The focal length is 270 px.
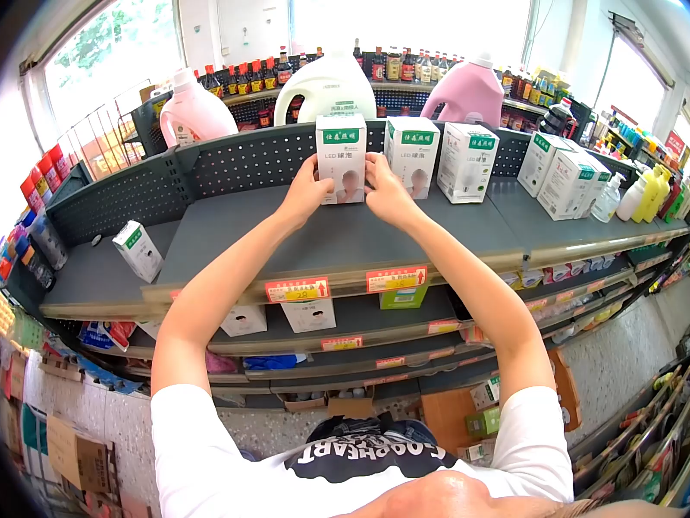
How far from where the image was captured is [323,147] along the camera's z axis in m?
0.404

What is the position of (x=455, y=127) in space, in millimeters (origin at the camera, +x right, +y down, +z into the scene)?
(204, -249, 424)

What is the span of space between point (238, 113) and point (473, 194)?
1.734 meters

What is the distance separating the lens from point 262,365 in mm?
776

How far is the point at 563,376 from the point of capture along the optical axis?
1.940 feet

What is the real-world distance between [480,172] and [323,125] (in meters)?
0.310

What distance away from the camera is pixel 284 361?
0.778 metres

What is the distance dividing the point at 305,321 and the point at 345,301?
112 mm

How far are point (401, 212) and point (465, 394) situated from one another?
1.039 metres

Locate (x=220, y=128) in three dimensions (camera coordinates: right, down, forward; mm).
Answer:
(-301, -308, 525)

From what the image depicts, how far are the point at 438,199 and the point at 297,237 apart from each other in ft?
0.995

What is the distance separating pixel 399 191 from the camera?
364 mm

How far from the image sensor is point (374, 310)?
63.8 cm

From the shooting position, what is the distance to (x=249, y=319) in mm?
547

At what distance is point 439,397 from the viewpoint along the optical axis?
96.9cm

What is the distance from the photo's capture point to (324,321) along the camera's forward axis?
22.13 inches

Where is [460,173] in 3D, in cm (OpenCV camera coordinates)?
(21.9, -16.5, 45.3)
